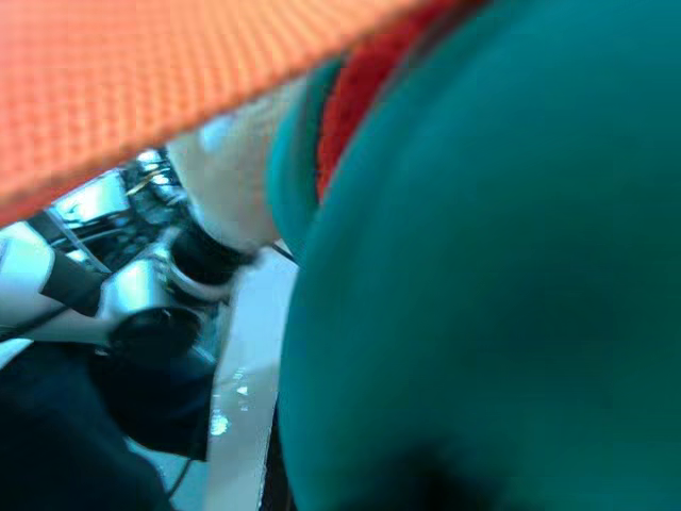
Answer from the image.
Let me know the depth of the spot at x=395, y=364.
=> 61 mm.
How far is the spot at x=389, y=374 from me, looking through this camera?
=> The depth is 61 mm.
the depth at the spot at x=193, y=95?
=> I'd say 72 mm.
What is the distance between the spot at x=134, y=138 and the spot at x=446, y=161, measured point to point?
=> Roughly 50 mm in a straight line.
